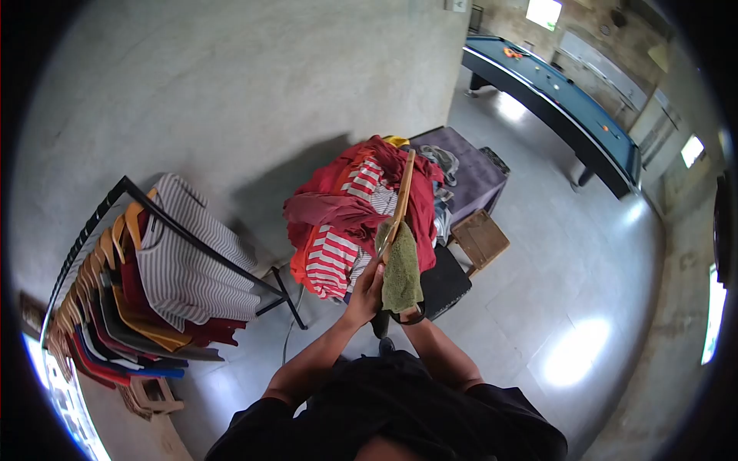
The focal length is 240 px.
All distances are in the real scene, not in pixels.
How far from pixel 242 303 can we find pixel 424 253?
0.790 metres

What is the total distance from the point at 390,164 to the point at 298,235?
39.9cm

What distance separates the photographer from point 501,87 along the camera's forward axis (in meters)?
2.046

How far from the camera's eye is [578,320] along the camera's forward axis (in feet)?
4.097

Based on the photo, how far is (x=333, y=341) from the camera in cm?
39.0

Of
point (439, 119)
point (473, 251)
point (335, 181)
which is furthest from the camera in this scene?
point (439, 119)

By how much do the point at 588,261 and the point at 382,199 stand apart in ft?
7.363

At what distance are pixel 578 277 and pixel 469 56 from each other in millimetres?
2499

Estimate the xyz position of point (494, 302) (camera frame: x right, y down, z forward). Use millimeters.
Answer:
(860, 520, 1449)

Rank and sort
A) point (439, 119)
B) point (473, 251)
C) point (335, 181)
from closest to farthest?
point (335, 181), point (473, 251), point (439, 119)

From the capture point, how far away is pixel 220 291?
0.732 metres

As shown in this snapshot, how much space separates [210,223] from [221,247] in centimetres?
11.5

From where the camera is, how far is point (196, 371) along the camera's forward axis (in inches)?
42.45

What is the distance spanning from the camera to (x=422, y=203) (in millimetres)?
863

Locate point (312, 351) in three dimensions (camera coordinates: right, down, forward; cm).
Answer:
(-11.0, 22.5, 38.5)

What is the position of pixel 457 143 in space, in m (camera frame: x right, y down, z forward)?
(0.497, -0.500, 1.249)

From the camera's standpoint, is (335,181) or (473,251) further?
(473,251)

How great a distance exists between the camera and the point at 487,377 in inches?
50.03

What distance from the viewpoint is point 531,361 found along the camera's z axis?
1.203m

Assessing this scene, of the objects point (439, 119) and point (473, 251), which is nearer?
point (473, 251)

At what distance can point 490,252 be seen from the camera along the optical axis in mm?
1098

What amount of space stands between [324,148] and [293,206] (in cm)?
40.0
